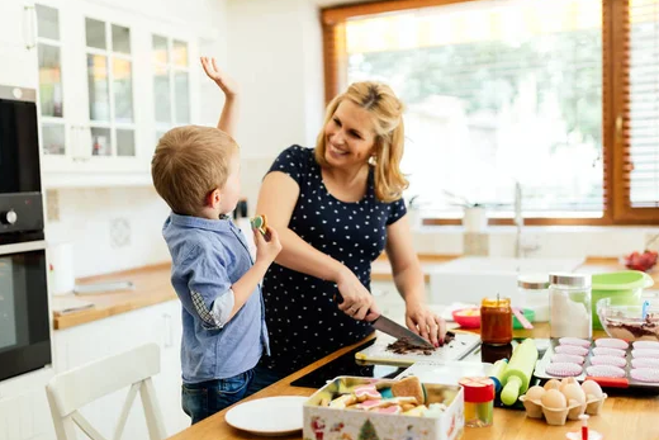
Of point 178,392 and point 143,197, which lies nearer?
point 178,392

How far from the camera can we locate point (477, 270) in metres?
3.45

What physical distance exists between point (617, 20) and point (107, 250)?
2630 mm

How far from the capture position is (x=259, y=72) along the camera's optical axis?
4188 millimetres

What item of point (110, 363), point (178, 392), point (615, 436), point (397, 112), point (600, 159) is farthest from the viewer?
point (600, 159)

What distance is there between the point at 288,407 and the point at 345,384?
0.13 metres

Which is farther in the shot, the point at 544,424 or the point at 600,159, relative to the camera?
the point at 600,159

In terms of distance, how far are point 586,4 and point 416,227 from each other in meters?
1.39

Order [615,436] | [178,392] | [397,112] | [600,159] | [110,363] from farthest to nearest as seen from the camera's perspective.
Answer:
[600,159], [178,392], [397,112], [110,363], [615,436]

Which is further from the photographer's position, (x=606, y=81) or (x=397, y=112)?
(x=606, y=81)

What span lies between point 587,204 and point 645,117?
0.50 meters

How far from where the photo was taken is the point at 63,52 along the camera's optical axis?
2.85 m

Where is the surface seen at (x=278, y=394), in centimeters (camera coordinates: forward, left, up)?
(147, 10, -34)

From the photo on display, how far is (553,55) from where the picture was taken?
3760mm

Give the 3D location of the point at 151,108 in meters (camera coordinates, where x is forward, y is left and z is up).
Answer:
(3.28, 0.77, 0.48)

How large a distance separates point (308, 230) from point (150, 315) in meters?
1.17

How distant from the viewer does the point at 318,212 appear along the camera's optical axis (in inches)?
78.3

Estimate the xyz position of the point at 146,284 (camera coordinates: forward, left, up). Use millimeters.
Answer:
(3234, 778, -275)

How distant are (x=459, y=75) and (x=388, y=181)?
2091mm

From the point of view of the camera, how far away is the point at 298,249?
6.11 ft

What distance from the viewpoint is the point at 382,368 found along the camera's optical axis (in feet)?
5.35

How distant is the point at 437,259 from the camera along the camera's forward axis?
3827mm

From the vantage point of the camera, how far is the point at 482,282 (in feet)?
10.6
